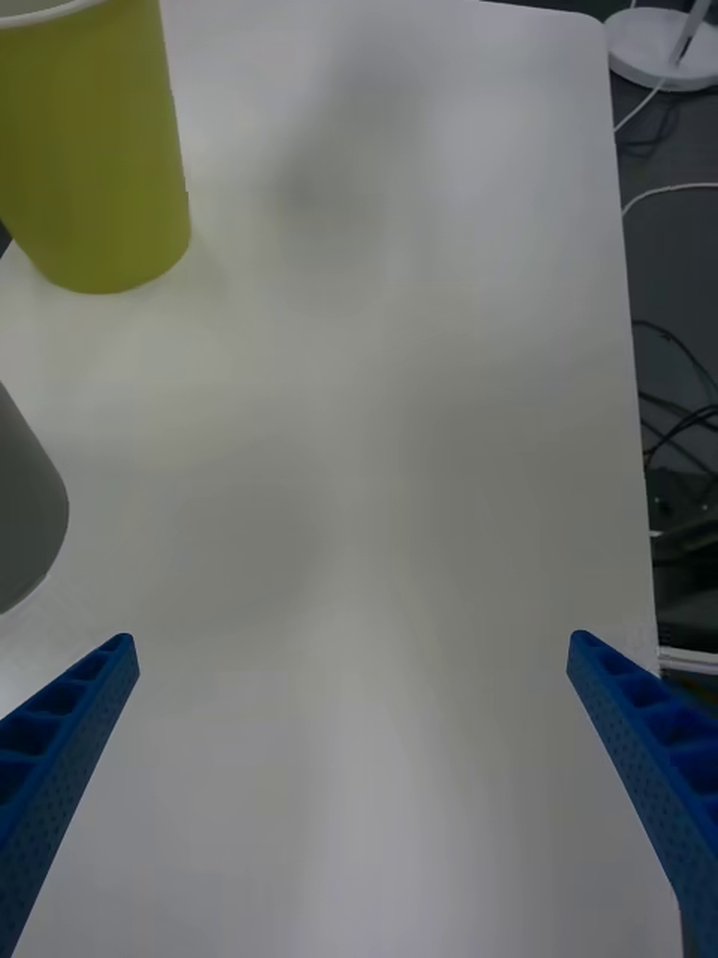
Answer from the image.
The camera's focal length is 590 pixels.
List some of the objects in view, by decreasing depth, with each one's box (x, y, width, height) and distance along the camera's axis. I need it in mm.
1. white lamp base: [606, 7, 112, 84]; 2228 mm
2. black cable: [616, 87, 102, 73]; 2021 mm
3. black cable: [639, 389, 79, 44]; 1541 mm
4. yellow-green paper cup: [0, 0, 190, 293]; 447 mm

